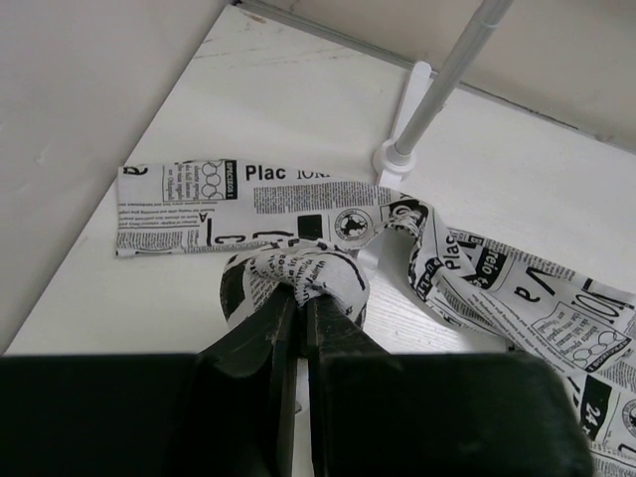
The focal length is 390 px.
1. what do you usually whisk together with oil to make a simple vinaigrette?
vinegar
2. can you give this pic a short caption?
a dark gripper holds a bunched-up piece of newspaper-print fabric over a white surface.
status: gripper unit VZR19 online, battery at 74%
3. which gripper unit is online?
VZR19
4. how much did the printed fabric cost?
i can't tell what it cost from a photo.
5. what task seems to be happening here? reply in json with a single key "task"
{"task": "gripping and moving newspaper-print fabric"}
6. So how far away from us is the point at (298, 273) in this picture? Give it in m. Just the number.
0.129
